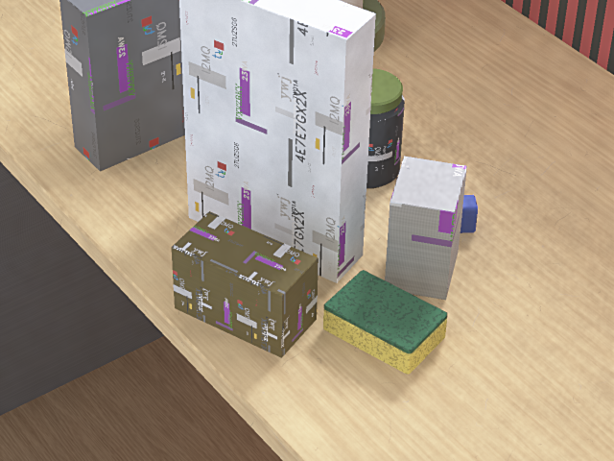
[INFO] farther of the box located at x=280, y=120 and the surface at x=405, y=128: the surface at x=405, y=128
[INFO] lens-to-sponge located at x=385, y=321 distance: 1.5 m
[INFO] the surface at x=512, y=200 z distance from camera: 1.7 m
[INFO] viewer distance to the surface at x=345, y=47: 1.4 m
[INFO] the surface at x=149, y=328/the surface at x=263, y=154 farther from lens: the surface at x=149, y=328
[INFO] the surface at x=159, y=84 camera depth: 1.8 m
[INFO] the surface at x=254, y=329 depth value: 1.5 m
